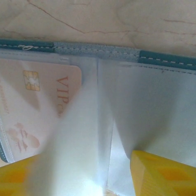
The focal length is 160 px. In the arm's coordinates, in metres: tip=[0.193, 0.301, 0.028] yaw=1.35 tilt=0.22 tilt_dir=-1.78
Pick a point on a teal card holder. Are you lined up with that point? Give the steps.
Teal card holder: pixel (96, 51)
Spot straight below the gripper: (97, 142)
Error right in the image ~ 0.000 m
Error up in the image ~ 0.058 m
Image right, in the arm's axes = (cos(yaw), sin(yaw)) = (cos(1.35), sin(1.35)) = (0.219, 0.976)
Image up, in the arm's axes = (-sin(yaw), cos(yaw)) = (-0.976, 0.219)
Move = error right * image right + error up * image up = 0.000 * (0.219, 0.976) + 0.058 * (-0.976, 0.219) = (-0.057, 0.013) m
Goal = tip + move = (0.193, 0.301) + (-0.057, 0.013) = (0.136, 0.314) m
Length of the move = sqrt((-0.057)**2 + 0.013**2) = 0.058 m
Lined up (within 0.02 m)? 0.058 >= 0.02, so no
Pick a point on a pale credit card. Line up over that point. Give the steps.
Pale credit card: pixel (31, 106)
Spot straight below the gripper: (97, 142)
Error right in the image ~ -0.042 m
Error up in the image ~ 0.023 m
Image right, in the arm's axes = (cos(yaw), sin(yaw)) = (cos(1.35), sin(1.35)) = (0.219, 0.976)
Image up, in the arm's axes = (-sin(yaw), cos(yaw)) = (-0.976, 0.219)
Move = error right * image right + error up * image up = -0.042 * (0.219, 0.976) + 0.023 * (-0.976, 0.219) = (-0.032, -0.036) m
Goal = tip + move = (0.193, 0.301) + (-0.032, -0.036) = (0.161, 0.265) m
Length of the move = sqrt((-0.032)**2 + (-0.036)**2) = 0.048 m
Lined up before moving (within 0.02 m)? 0.048 >= 0.02, so no
